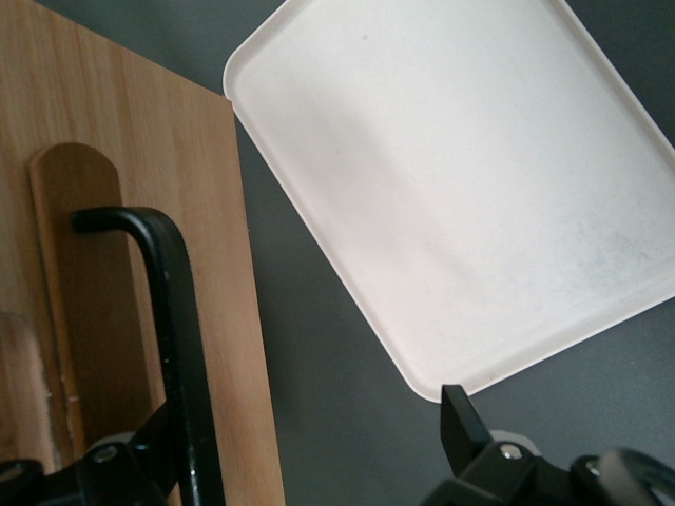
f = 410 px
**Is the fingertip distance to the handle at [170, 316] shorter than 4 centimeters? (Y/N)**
N

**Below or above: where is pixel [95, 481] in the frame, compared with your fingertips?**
below

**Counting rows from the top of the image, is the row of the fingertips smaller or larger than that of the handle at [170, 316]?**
larger

